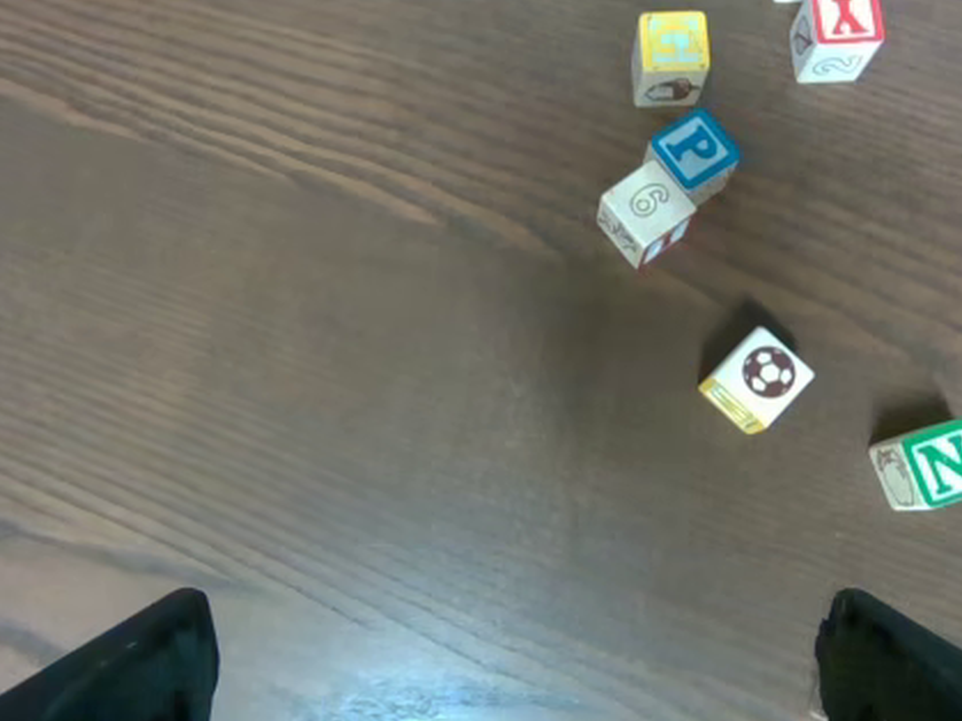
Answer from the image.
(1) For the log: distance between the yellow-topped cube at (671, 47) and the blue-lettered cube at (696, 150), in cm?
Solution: They're about 5 centimetres apart.
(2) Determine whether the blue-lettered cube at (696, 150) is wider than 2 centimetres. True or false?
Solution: true
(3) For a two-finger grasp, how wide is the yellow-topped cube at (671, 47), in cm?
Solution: Somewhere near 3 centimetres.
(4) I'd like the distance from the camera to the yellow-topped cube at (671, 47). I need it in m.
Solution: Maybe 0.34 metres.
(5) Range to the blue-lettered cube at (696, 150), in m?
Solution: Close to 0.32 metres.
